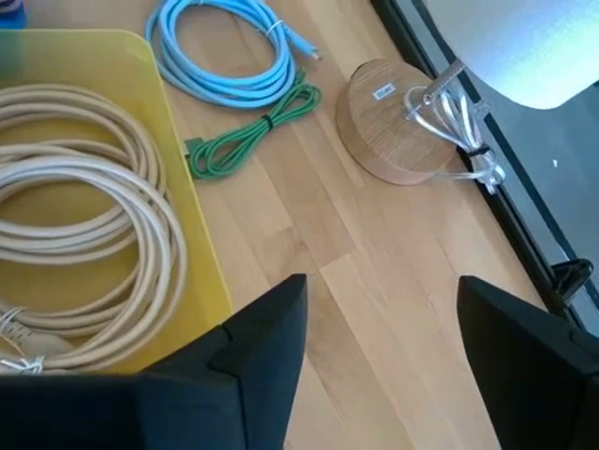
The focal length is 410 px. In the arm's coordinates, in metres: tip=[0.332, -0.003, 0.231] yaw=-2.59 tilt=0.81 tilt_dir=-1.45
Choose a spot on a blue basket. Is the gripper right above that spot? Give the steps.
Blue basket: pixel (10, 20)
Where the gripper would land: (235, 348)
Error right in the image ~ -0.182 m
Error up in the image ~ 0.205 m
Image right, in the arm's axes = (cos(yaw), sin(yaw)) = (cos(-2.59), sin(-2.59)) = (-0.852, -0.524)
Image up, in the arm's axes = (-sin(yaw), cos(yaw)) = (0.524, -0.852)
Move = error right * image right + error up * image up = -0.182 * (-0.852, -0.524) + 0.205 * (0.524, -0.852) = (0.262, -0.079) m
Target = tip + move = (0.332, -0.003) + (0.262, -0.079) = (0.594, -0.082) m
Length of the move = sqrt(0.262**2 + (-0.079)**2) = 0.274 m
Lined up (within 0.02 m)? 0.274 >= 0.02, so no
